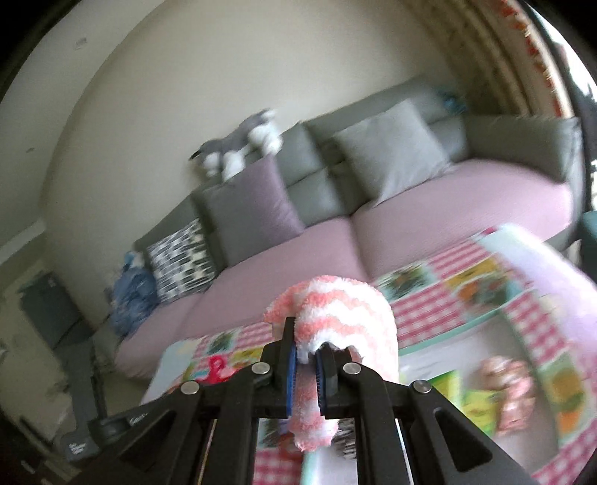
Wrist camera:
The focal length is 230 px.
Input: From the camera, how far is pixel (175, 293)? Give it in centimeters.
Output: 109.8
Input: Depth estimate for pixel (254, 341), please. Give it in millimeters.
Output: 510
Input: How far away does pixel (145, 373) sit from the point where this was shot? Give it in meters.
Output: 0.893
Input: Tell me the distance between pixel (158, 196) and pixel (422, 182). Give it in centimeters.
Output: 165.1
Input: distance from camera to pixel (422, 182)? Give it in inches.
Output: 29.9
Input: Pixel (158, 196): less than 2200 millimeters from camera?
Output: yes
